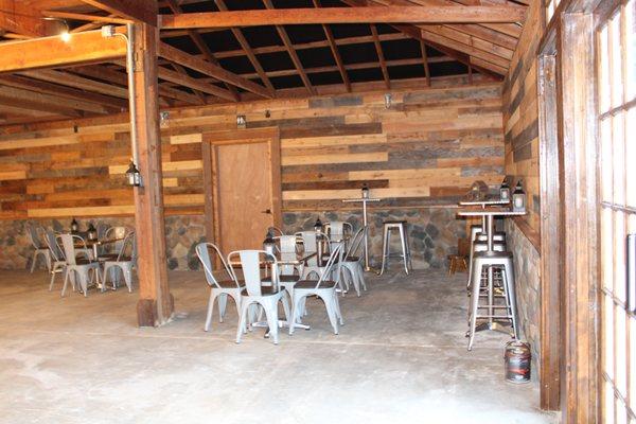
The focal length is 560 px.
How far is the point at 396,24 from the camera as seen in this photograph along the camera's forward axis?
22.4 ft

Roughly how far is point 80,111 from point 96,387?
6.96 meters

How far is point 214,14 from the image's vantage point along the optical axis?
557 centimetres

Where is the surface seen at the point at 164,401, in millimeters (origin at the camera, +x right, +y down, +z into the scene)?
(-1009, 1246, 3660)

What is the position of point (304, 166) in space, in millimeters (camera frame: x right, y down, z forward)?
(-211, -717, 8844)

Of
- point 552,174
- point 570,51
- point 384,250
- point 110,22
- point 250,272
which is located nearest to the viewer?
point 570,51

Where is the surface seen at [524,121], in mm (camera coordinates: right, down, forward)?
(1818, -799, 4902)

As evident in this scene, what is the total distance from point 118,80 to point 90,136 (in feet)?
8.38

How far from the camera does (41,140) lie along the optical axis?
1030cm

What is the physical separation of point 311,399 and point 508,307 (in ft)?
6.44

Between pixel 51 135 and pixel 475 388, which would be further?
pixel 51 135

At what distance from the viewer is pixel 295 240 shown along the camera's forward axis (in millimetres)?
5766

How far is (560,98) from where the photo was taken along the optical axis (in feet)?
8.43

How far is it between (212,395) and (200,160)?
6107 mm

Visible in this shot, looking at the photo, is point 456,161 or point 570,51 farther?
point 456,161

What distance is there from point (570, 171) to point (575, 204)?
5.9 inches

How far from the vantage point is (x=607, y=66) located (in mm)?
2295

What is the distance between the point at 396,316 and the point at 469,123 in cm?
375

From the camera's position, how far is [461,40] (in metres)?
6.08

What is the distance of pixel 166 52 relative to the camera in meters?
6.04

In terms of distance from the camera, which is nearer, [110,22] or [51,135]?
[110,22]

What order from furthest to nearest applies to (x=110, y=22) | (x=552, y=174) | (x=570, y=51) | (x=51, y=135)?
(x=51, y=135), (x=110, y=22), (x=552, y=174), (x=570, y=51)

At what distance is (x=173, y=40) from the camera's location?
293 inches
